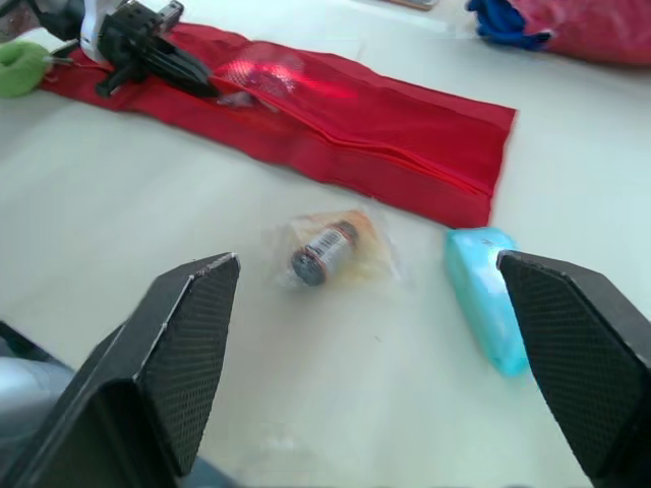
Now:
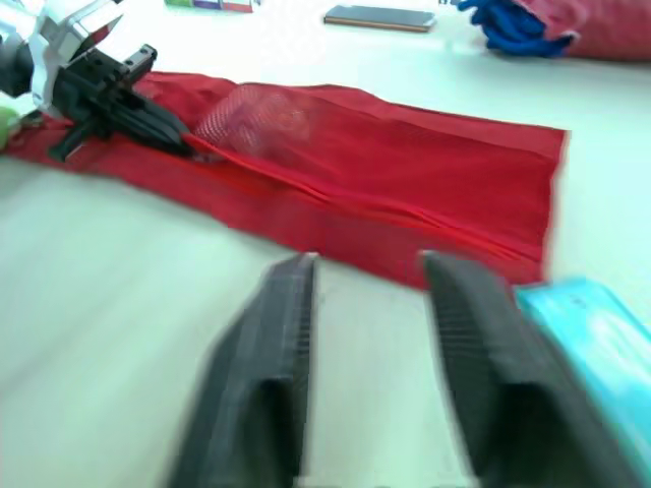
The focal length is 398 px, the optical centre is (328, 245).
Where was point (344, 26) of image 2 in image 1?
out of view
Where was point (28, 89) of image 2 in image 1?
[79, 34]
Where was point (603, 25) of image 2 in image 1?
[576, 28]
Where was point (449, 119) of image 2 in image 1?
[428, 97]
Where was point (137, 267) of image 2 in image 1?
[169, 188]
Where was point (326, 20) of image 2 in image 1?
out of view
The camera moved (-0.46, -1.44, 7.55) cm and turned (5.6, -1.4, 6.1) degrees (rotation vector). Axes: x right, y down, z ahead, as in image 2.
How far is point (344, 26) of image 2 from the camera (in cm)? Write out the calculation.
Same point in image 1: out of view, so can't triangulate
Depth by eye ≈ 53.3 cm
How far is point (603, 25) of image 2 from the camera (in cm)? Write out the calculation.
Same point in image 1: (576, 28)
Lens distortion: small
Corrected for the turn = (576, 28) rotated by (-5.6, 1.4, -6.1) degrees = (555, 49)
Parallax in x = 555 − 603 = -48 px
Pixels from centre = 555 − 328 = 227 px
Depth = (focal length × move right − pixels from centre × move ahead) / parallax = (398 × (-0.46) − 227 × 7.55) / (-48) = (-183.08 − 1713.85) / (-48) = -1896.93 / (-48) = 39.5 cm
